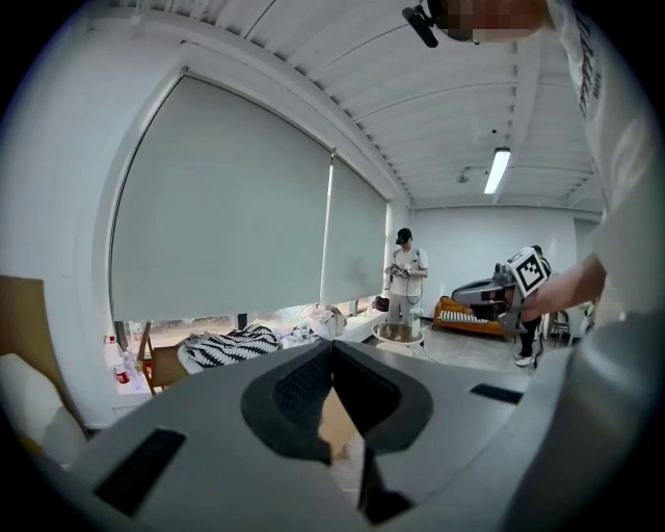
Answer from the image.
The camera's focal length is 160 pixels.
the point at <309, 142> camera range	1.4 m
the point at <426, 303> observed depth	3.3 m
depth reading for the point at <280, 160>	1.2 m
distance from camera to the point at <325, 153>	1.6 m
